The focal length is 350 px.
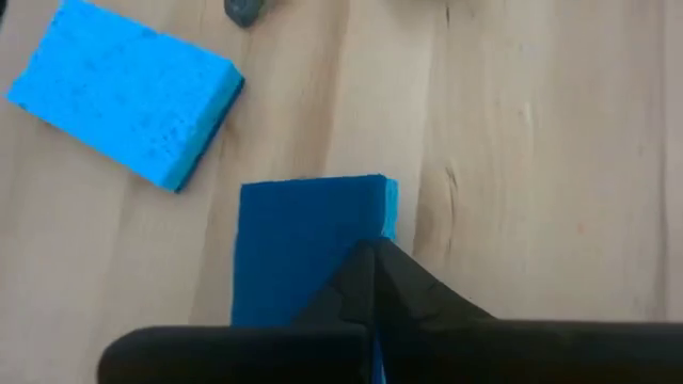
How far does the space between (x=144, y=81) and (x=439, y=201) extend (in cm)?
14.2

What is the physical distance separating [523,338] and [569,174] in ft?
0.419

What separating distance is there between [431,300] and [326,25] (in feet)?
0.472

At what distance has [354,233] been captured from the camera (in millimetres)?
110

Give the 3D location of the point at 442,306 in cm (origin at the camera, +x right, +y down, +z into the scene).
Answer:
(1.9, 2.1, 6.3)

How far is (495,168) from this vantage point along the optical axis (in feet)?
0.464

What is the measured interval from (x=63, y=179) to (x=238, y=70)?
10.4 centimetres

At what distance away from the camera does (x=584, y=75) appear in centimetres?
14.2

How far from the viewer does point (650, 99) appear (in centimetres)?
13.7

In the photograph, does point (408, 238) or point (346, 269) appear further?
point (408, 238)

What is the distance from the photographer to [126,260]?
0.520ft

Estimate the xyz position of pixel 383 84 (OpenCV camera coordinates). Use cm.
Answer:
(2.0, -4.9, 15.5)

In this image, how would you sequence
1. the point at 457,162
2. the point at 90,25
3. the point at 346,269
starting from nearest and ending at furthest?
the point at 346,269 < the point at 457,162 < the point at 90,25

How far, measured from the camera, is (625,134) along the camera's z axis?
0.446 feet

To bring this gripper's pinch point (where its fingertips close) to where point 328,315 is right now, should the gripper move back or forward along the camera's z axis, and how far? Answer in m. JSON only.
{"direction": "back", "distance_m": 0.049}

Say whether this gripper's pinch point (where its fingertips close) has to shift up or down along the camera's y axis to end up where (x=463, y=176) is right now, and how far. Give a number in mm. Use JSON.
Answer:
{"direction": "up", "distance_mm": 26}

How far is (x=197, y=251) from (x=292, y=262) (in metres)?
0.061

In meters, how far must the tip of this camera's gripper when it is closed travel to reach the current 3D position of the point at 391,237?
0.010

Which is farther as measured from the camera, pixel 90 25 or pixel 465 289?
pixel 90 25

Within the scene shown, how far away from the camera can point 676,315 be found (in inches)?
4.83

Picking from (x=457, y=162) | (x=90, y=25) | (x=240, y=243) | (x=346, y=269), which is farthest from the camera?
(x=90, y=25)

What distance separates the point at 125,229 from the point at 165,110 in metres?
0.060

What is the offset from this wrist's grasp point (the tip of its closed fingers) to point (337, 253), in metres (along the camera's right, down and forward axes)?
(-0.011, 0.001, 0.003)

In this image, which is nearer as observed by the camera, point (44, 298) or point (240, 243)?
point (240, 243)

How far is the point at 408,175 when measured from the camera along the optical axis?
14.6cm

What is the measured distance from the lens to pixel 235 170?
15.8cm

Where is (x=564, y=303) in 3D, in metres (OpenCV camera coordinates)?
(0.085, 0.041, 0.129)
